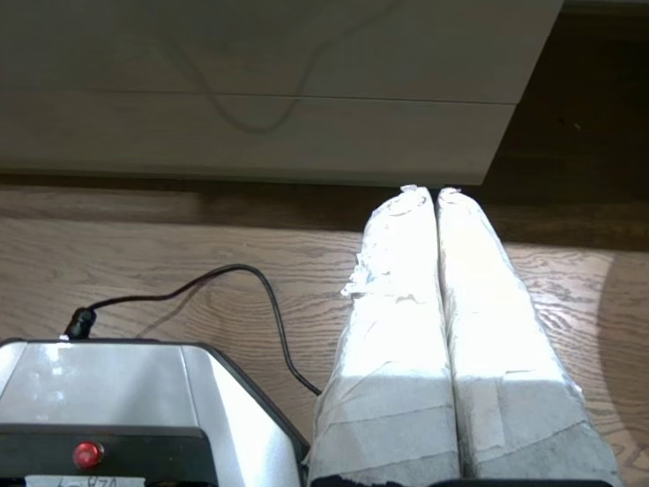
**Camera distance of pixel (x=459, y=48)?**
~54 cm

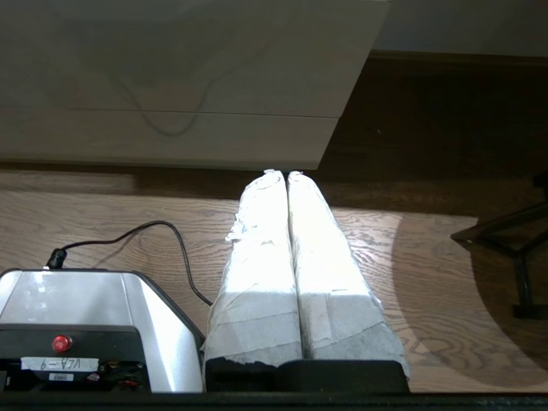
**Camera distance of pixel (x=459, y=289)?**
~89 cm

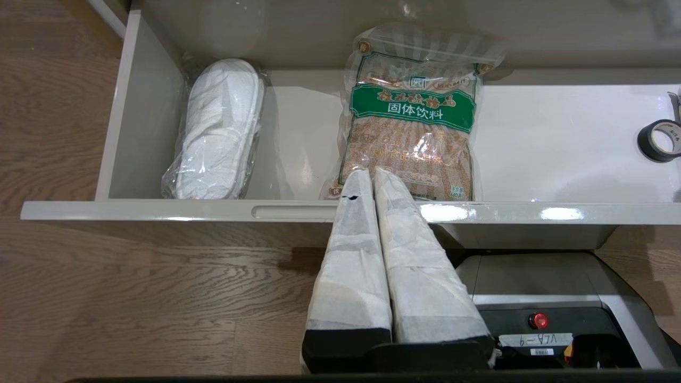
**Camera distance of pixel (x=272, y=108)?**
~58 cm

